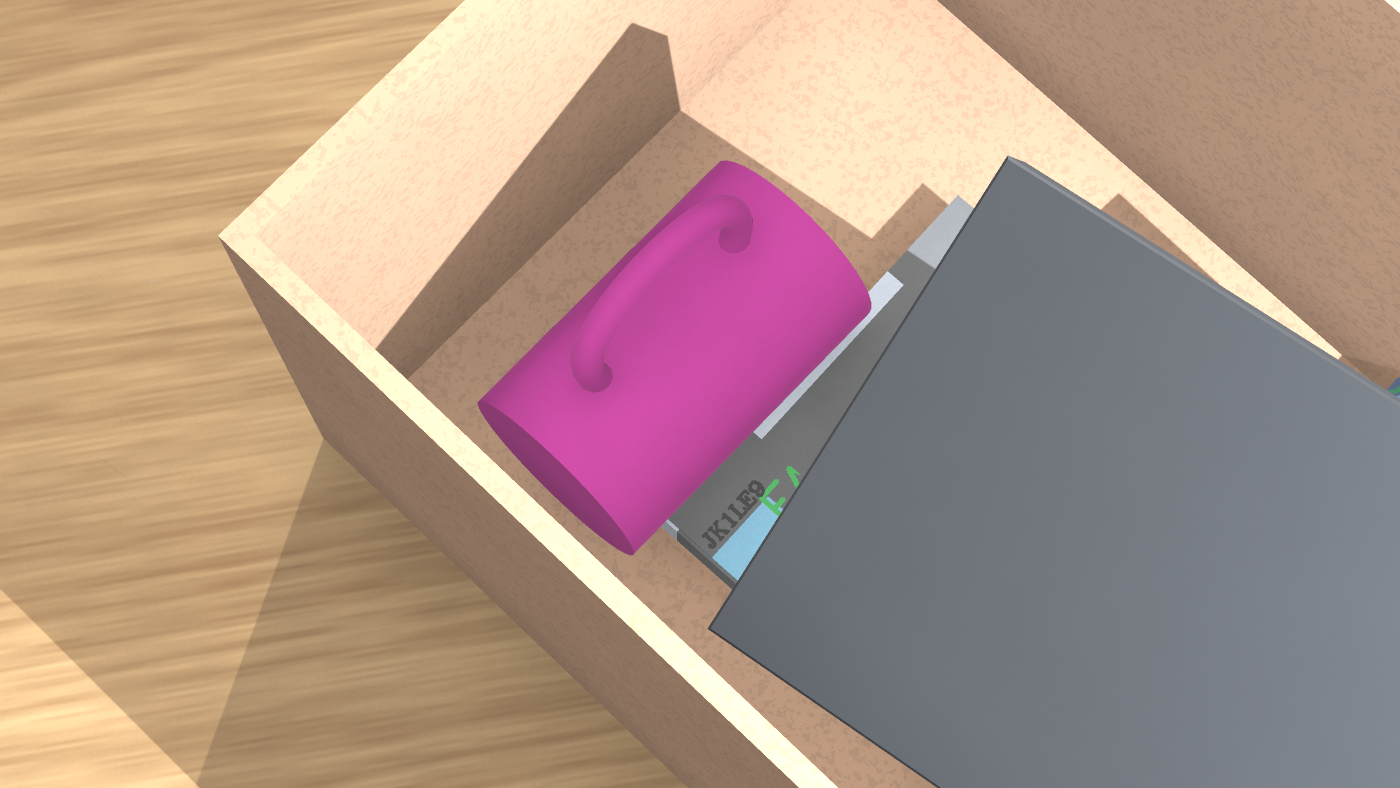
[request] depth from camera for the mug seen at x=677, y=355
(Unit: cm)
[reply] 84.5 cm
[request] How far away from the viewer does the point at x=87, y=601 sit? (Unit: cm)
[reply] 89.6 cm
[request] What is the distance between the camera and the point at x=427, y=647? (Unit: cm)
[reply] 89.3 cm
